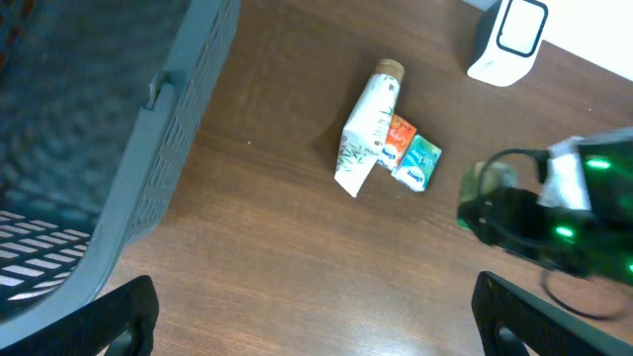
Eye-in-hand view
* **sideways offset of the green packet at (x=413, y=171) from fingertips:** 14.6 centimetres to the right
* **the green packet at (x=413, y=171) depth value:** 48.9 centimetres
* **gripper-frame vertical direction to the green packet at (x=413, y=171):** down
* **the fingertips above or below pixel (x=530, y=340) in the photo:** above
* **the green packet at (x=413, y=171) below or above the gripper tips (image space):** above
